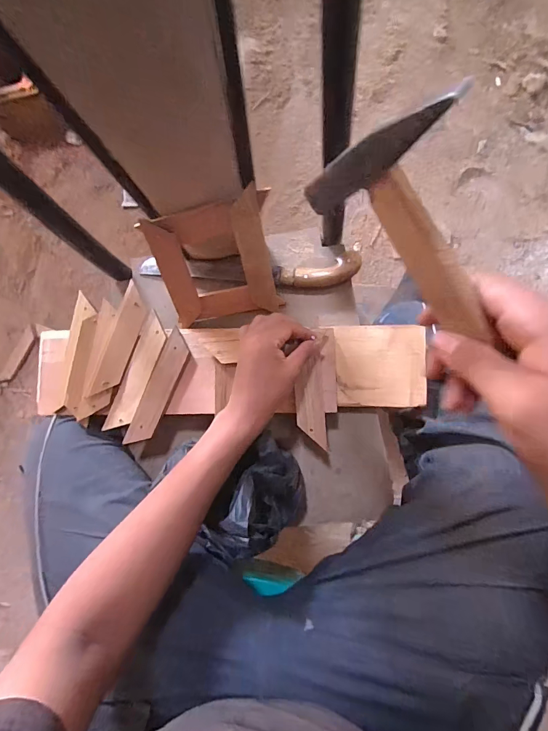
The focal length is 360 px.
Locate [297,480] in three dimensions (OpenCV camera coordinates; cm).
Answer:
(3.0, 14.6, 45.5)

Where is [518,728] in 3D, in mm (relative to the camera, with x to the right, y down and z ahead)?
(201, 298, 294)

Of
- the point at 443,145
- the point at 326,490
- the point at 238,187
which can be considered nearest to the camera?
the point at 238,187

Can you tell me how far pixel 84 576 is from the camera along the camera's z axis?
0.32 metres

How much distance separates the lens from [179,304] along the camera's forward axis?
1.677 ft

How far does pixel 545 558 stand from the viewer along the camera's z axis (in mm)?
305

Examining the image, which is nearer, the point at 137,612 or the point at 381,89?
the point at 137,612

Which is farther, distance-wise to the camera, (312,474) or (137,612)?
(312,474)

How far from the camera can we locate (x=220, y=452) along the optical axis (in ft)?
1.22

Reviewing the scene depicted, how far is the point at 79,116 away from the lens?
13.15 inches

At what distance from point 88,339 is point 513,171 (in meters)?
1.12

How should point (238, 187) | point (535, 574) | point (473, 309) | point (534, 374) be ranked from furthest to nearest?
point (238, 187) > point (535, 574) > point (473, 309) > point (534, 374)

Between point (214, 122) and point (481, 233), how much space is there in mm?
853

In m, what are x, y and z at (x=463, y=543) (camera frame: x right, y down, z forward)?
(0.176, 0.165, 0.331)

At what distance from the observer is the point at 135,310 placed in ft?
1.62

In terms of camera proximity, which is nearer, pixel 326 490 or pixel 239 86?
pixel 239 86

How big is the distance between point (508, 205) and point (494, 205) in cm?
3.4

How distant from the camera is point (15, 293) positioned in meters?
1.07

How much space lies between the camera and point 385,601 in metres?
0.35

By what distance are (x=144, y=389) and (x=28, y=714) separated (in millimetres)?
322

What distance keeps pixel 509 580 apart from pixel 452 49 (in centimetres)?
134.2

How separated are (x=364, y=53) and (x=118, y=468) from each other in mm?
1270

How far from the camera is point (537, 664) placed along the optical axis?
29.8cm
